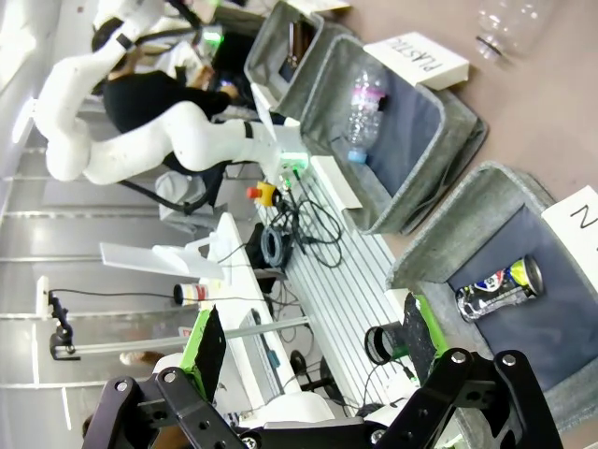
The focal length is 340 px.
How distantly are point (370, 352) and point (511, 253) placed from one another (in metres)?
0.391

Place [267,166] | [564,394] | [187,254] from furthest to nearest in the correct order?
[187,254] > [267,166] > [564,394]

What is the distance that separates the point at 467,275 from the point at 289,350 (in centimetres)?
68.2

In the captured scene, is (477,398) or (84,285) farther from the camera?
(84,285)

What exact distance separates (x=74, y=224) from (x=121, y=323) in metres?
1.183

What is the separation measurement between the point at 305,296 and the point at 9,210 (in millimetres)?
3250

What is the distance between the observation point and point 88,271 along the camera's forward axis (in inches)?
104.49

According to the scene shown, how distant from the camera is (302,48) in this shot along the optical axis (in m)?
0.718

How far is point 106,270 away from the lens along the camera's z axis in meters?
2.774

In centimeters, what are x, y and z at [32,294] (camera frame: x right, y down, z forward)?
(-219.7, 51.8, 216.3)

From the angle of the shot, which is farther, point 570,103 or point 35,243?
point 35,243

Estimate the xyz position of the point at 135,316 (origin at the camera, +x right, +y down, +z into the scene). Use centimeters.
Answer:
(-140.8, 73.2, 263.5)

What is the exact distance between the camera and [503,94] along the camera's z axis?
37.3 cm

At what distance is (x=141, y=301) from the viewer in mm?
2763

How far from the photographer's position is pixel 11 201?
2.564 m

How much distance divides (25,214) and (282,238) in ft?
10.000

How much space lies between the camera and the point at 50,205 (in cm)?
284.8

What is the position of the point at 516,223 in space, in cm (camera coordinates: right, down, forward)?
(27.1, -1.0, 36.7)

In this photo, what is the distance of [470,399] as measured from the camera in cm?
9.3

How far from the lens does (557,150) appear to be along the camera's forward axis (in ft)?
1.039

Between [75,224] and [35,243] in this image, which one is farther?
[75,224]

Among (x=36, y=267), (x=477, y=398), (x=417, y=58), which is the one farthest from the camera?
(x=36, y=267)

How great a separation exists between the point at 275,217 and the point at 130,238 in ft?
8.671
